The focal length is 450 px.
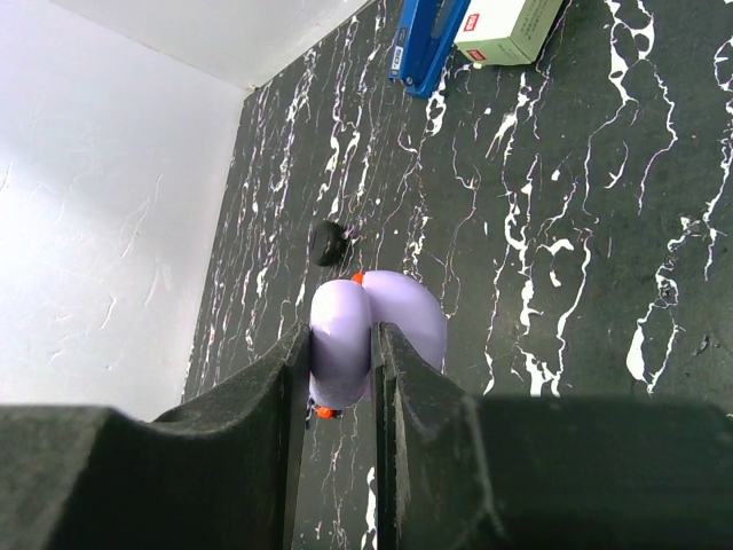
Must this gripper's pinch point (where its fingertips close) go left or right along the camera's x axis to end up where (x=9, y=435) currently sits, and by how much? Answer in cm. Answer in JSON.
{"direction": "left", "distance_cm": 1.7}

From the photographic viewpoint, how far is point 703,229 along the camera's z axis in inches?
8.47

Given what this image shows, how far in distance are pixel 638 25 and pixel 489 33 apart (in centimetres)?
8.9

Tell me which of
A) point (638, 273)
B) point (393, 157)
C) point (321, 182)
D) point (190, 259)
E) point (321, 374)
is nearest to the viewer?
point (321, 374)

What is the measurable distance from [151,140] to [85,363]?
40.2 centimetres

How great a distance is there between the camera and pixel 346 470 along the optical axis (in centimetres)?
39.6

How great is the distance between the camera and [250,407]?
0.08m

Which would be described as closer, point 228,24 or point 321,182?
point 321,182

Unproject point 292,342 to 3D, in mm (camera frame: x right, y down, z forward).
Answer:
(-20, 17, 119)

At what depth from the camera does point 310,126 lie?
0.60 m

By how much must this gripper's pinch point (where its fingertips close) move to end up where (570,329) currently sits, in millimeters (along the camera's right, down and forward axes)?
(126, 12, 109)

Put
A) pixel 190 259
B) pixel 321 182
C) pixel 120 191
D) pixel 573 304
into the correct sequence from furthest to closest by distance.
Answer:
pixel 190 259 > pixel 120 191 > pixel 321 182 > pixel 573 304

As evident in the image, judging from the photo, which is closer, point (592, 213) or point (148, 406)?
point (592, 213)

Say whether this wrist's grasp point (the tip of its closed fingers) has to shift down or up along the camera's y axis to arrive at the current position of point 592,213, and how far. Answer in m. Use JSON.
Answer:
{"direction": "up", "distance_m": 0.055}

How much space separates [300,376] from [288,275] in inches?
17.99

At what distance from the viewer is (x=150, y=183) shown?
79.8cm

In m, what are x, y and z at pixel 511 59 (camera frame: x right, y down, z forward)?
(0.102, -0.156, 0.316)

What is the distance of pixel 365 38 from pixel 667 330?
1.513ft

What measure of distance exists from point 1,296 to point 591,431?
0.87 m

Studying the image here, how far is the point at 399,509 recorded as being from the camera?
78 mm

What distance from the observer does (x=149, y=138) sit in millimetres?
793

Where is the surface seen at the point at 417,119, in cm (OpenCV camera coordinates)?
(4.6, -14.7, 41.6)

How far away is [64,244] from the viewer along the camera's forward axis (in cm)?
72.8

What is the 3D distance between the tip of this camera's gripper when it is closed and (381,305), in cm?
1.6

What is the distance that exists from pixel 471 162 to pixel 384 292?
22.8cm

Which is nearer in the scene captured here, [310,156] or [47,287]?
[310,156]

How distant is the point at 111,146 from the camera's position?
76.0cm
